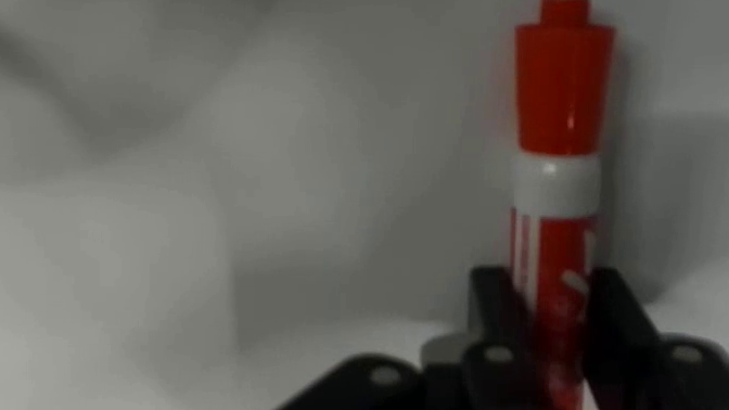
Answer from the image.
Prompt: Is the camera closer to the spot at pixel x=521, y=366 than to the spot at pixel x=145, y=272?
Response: yep

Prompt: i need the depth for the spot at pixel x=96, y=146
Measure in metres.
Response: Roughly 0.161 m.

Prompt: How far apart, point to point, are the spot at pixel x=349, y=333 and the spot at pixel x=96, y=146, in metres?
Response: I'd say 0.065 m.

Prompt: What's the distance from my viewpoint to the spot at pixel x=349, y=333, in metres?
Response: 0.174 m or so.

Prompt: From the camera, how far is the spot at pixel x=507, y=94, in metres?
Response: Depth: 0.160 m.

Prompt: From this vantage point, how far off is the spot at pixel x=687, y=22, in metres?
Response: 0.157 m, roughly.

